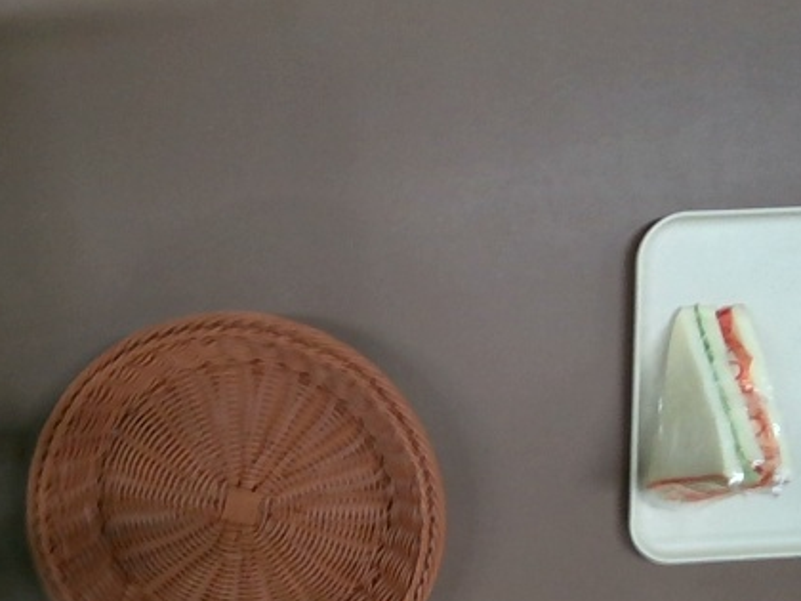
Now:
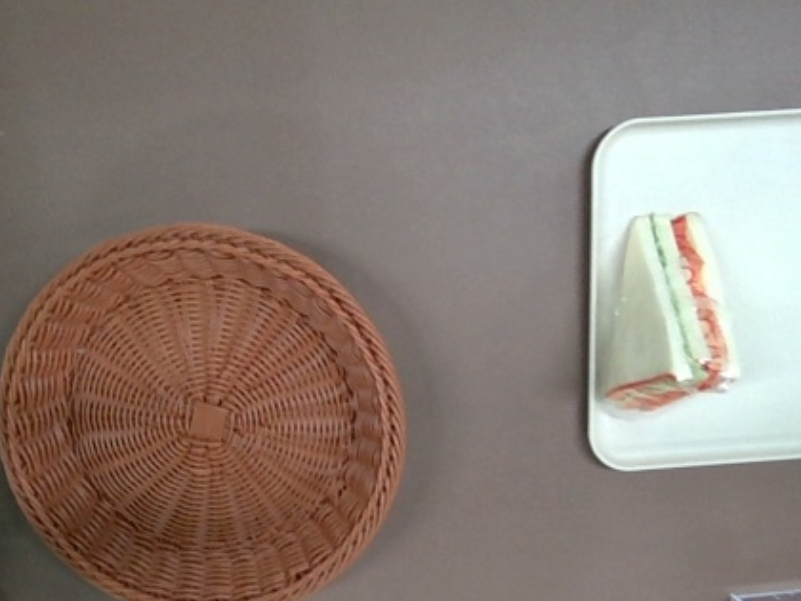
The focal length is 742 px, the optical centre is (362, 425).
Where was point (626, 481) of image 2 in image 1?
[668, 574]
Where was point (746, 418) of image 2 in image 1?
[791, 511]
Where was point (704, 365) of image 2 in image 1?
[758, 467]
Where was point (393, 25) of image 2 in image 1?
[440, 117]
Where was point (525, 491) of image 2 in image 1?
[563, 581]
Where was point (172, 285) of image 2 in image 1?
[210, 368]
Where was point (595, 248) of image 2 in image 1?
[639, 339]
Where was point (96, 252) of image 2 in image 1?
[136, 339]
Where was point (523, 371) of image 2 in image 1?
[563, 459]
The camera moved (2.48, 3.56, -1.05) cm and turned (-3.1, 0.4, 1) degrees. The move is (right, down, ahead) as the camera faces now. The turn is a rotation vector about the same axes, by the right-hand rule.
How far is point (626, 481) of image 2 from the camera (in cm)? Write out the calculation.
In image 1: (668, 574)
Lens distortion: small
Corrected for the turn = (668, 574) rotated by (3.1, -0.4, -1) degrees = (661, 527)
Shift in y = 527 - 481 = 46 px
Pixels from centre = 527 - 425 = 102 px
Depth = (focal length * move down - pixels from centre * move ahead) / shift = (742 * 3.56 - 102 * (-1.05)) / 46 = (2641.52 - (-107.1)) / 46 = 2748.62 / 46 = 59.8 cm
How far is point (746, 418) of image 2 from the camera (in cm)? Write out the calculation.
In image 1: (791, 511)
Lens distortion: small
Corrected for the turn = (791, 511) rotated by (3.1, -0.4, -1) degrees = (783, 463)
Shift in y = 463 - 418 = 45 px
Pixels from centre = 463 - 425 = 38 px
Depth = (focal length * move down - pixels from centre * move ahead) / shift = (742 * 3.56 - 38 * (-1.05)) / 45 = (2641.52 - (-39.9)) / 45 = 2681.42 / 45 = 59.6 cm
